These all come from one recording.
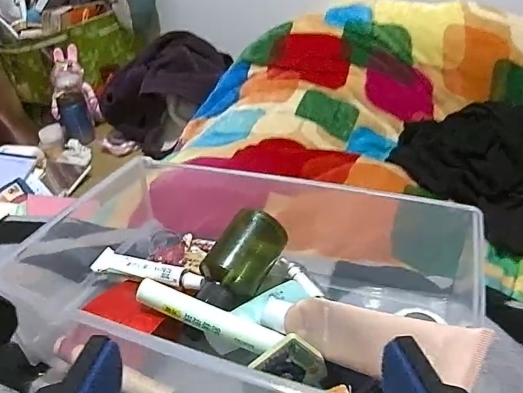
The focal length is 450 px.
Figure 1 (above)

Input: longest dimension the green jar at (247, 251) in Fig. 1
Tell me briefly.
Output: 62 mm or so.
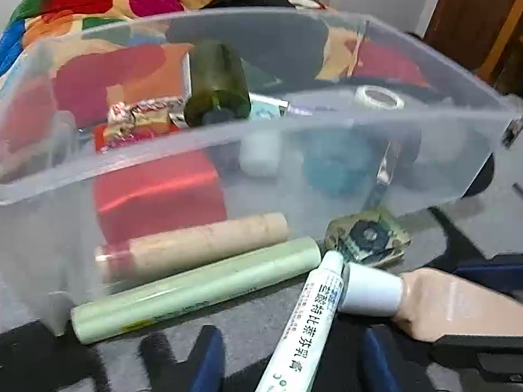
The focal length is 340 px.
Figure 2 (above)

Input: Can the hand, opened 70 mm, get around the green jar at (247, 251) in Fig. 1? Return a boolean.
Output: True
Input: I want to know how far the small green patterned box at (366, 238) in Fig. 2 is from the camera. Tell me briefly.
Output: Close to 156 mm.
